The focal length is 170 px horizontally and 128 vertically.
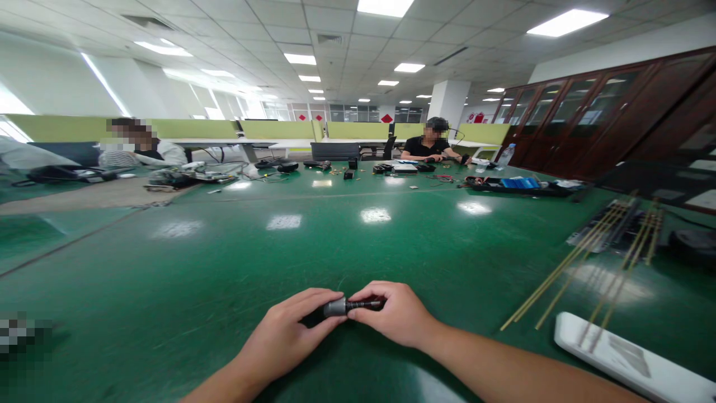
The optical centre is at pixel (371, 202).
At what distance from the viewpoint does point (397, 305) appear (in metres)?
0.241

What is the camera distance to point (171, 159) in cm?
159.2

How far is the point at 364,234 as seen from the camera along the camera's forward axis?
0.507 m

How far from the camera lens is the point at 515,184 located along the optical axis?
864 mm

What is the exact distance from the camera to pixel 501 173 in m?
1.248

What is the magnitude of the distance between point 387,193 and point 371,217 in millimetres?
262

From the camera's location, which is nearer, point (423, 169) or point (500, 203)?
point (500, 203)

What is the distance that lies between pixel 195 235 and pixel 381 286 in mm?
558

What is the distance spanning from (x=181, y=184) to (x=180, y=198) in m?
0.201

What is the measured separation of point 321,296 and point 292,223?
0.356m

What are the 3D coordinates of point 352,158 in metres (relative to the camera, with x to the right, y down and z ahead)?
(-0.132, -0.401, 1.192)

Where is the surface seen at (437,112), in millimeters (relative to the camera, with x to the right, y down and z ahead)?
(2043, -3698, 5404)

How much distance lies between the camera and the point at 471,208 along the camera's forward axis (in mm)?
674

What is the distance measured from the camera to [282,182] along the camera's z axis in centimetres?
96.2

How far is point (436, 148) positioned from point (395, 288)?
1775mm

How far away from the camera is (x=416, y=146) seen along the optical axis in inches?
67.37

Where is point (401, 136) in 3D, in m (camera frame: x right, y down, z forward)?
(0.630, -1.832, 3.659)

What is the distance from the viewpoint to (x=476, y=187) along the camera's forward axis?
0.882 m

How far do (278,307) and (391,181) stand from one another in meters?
0.873
